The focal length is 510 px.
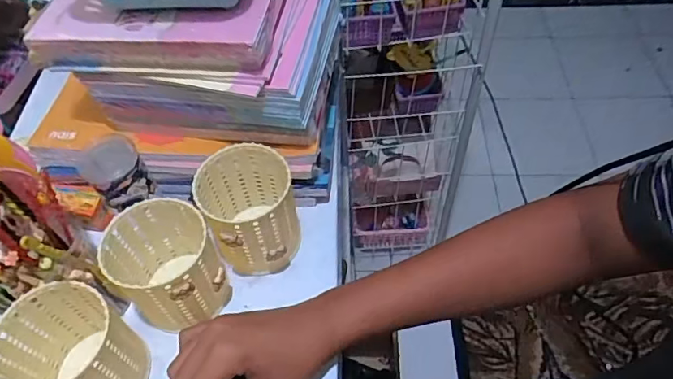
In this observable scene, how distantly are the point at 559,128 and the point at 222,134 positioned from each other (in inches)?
76.36

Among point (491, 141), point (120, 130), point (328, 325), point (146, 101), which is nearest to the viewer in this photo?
point (328, 325)

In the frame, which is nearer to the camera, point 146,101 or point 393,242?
point 146,101

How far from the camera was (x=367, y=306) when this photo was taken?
42.8 cm

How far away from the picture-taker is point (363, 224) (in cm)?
156.7

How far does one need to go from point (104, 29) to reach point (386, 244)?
50.87 inches

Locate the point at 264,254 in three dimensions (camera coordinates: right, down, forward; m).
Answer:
(-0.066, 0.059, 0.464)

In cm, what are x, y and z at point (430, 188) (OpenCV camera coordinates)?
(25.7, -0.3, 139.2)

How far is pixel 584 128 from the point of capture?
2.138 meters

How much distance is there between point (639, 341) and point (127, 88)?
60.97 inches

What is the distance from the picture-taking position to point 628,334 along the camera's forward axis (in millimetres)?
1469

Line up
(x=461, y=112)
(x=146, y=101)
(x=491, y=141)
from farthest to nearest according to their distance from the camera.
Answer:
1. (x=491, y=141)
2. (x=461, y=112)
3. (x=146, y=101)

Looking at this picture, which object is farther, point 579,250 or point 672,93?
point 672,93

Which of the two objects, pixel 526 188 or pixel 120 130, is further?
pixel 526 188

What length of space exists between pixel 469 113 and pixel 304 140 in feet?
2.487

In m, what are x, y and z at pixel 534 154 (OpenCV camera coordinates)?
(0.818, -0.142, 2.108)

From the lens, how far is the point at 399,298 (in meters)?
0.433

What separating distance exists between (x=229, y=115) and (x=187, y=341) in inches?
7.94

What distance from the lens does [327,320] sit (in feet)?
1.371

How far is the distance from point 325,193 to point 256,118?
0.367ft

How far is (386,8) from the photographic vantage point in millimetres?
930

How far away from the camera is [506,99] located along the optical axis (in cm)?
209.9

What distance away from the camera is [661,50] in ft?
7.421
